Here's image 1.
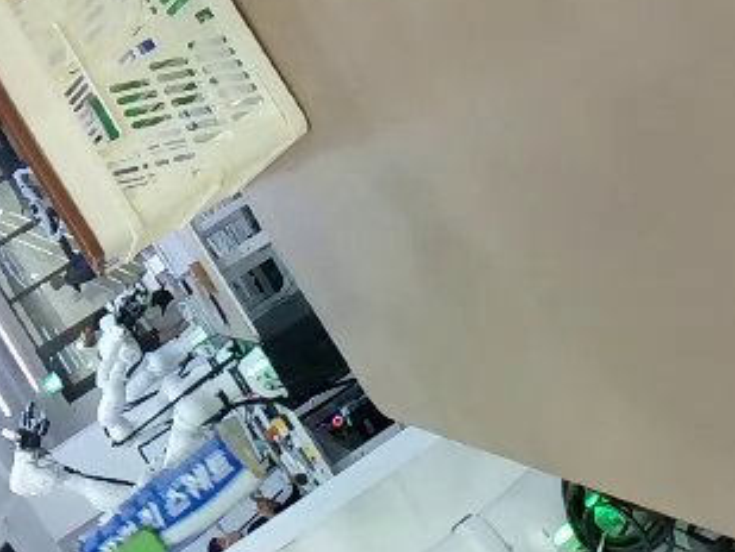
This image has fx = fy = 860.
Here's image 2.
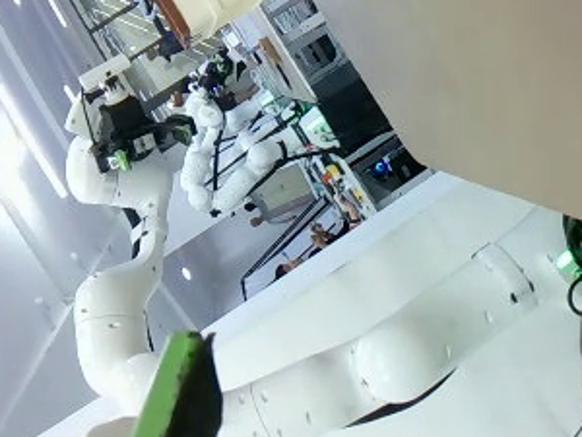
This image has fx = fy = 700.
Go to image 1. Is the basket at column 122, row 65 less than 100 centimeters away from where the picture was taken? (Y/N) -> Y
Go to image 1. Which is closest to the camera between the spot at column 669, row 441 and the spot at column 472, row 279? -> I'd say the spot at column 669, row 441.
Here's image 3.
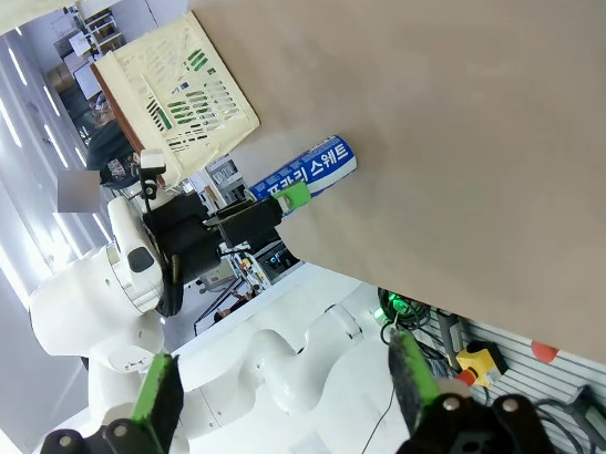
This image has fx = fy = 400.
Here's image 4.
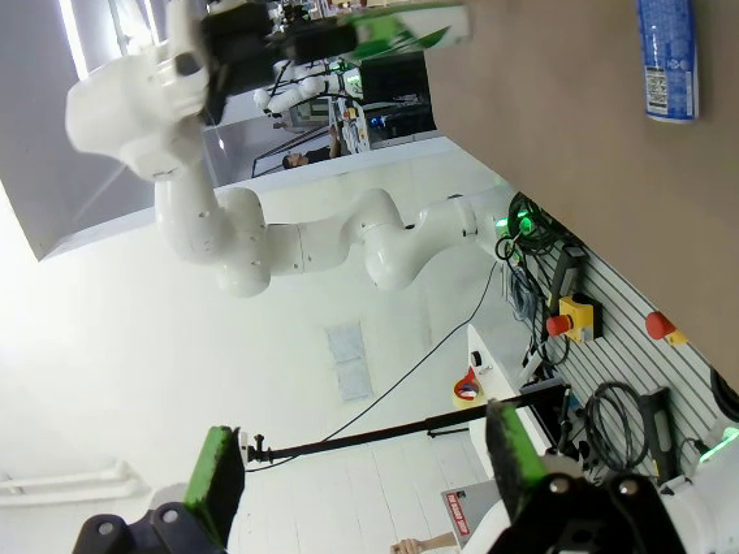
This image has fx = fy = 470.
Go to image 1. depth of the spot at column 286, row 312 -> The spot at column 286, row 312 sits about 334.7 centimeters away.
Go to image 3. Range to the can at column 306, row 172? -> Maybe 45.6 centimeters.
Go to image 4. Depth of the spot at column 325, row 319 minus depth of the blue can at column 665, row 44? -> Around 213.8 centimeters, I think.
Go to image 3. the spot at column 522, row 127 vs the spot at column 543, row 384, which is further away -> I think the spot at column 543, row 384.
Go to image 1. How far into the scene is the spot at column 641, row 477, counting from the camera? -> 52.2 centimeters from the camera.
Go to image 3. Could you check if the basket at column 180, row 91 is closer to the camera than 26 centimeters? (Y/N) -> N
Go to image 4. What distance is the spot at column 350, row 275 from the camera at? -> Its depth is about 233.2 centimeters.
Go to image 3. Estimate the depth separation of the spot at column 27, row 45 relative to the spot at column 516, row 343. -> That's about 461.0 centimeters.
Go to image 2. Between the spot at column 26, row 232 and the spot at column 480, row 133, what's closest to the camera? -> The closer one is the spot at column 480, row 133.
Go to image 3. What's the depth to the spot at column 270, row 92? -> I'd say 58.1 centimeters.
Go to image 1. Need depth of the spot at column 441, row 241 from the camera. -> Looks like 61.1 centimeters.
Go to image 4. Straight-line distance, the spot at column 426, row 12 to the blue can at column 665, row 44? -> Just about 23.2 centimeters.
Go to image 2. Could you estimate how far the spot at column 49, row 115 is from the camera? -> Its depth is about 657.4 centimeters.
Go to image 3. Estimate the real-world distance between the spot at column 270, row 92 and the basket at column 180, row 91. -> About 17.0 centimeters, straight-line.
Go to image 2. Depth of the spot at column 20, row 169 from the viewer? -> The camera is 527.7 centimeters from the spot at column 20, row 169.
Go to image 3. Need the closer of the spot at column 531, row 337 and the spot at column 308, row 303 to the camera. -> The nearer one is the spot at column 531, row 337.
